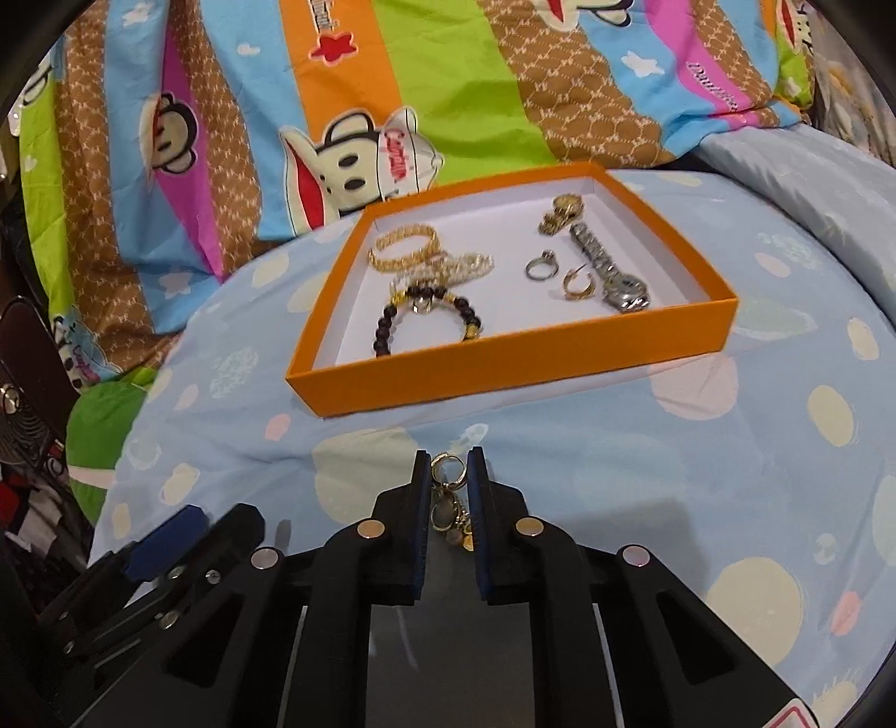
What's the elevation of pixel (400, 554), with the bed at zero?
~1.8 in.
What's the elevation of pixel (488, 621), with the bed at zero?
~0.0 in.
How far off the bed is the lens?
~4.8 in.
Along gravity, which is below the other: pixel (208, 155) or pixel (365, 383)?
Pixel (365, 383).
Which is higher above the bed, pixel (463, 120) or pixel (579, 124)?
Pixel (463, 120).
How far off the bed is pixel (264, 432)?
~0.0 in.
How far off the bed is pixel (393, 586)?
~2.0 in.
